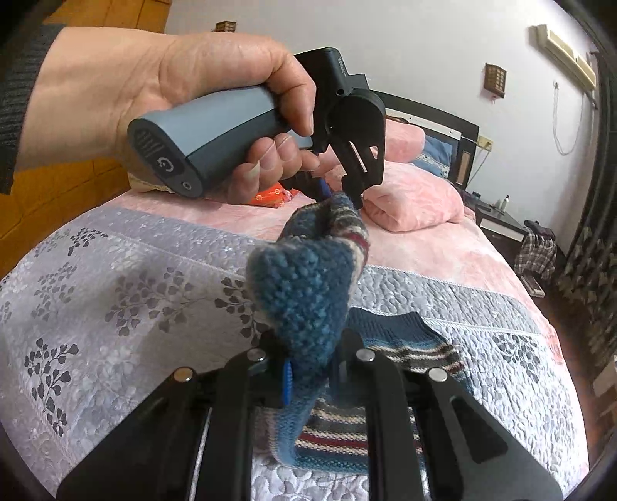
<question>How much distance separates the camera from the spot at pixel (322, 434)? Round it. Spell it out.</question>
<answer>twenty-one centimetres</answer>
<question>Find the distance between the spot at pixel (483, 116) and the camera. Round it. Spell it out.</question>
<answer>one hundred eighteen centimetres</answer>
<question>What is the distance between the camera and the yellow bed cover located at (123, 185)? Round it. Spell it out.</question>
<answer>not visible</answer>
